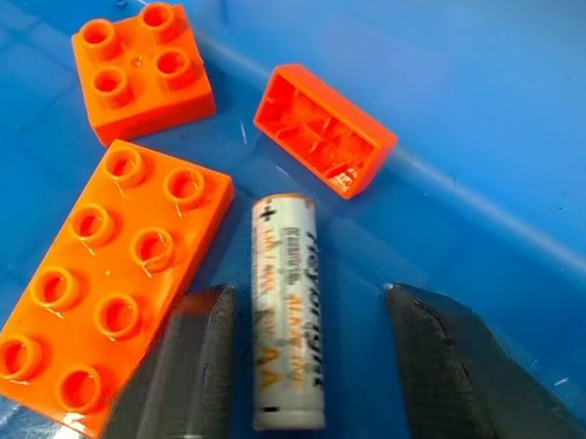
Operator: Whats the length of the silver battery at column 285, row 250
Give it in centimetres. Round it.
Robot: 5 centimetres
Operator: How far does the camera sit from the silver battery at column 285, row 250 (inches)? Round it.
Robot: 4 inches
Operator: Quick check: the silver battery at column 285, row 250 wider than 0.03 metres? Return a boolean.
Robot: False
